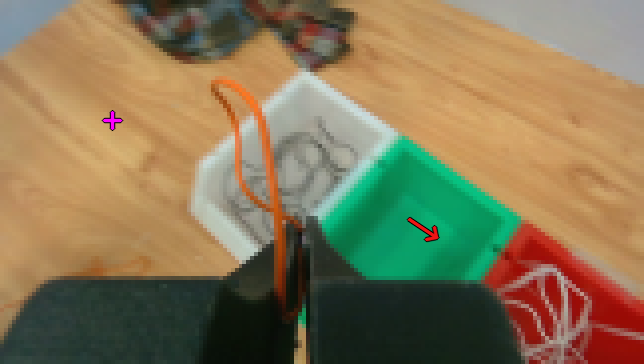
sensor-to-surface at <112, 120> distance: 42 centimeters
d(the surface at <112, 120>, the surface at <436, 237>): 42 centimeters
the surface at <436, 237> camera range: 33 centimeters
